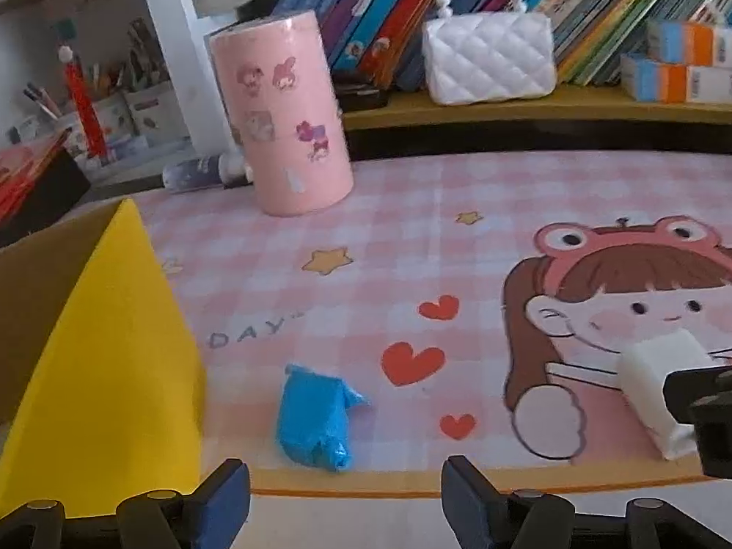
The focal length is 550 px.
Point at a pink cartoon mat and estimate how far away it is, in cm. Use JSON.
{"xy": [495, 198], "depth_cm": 41.1}
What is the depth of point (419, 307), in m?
0.324
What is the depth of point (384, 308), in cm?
32.9
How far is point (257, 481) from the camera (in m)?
0.246
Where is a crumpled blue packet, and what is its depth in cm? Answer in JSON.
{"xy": [313, 418], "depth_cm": 23.9}
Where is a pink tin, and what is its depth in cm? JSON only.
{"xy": [284, 114], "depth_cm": 39.2}
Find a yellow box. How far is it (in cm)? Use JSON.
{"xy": [106, 360], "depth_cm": 18.3}
